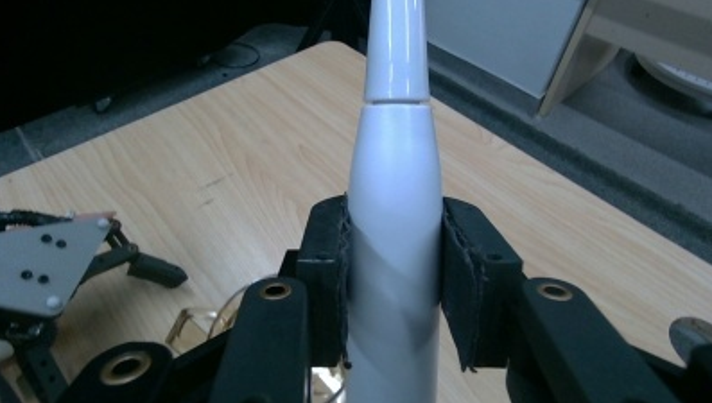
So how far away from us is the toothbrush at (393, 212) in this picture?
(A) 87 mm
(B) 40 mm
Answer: A
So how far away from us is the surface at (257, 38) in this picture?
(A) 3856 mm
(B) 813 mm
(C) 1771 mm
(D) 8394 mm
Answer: C
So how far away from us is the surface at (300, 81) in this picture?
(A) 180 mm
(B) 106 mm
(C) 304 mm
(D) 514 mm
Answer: D
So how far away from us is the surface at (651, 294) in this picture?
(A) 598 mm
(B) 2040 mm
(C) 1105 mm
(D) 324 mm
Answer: D
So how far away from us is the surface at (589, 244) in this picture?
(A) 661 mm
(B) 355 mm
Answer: B
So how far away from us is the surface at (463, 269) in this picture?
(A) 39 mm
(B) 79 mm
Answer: B
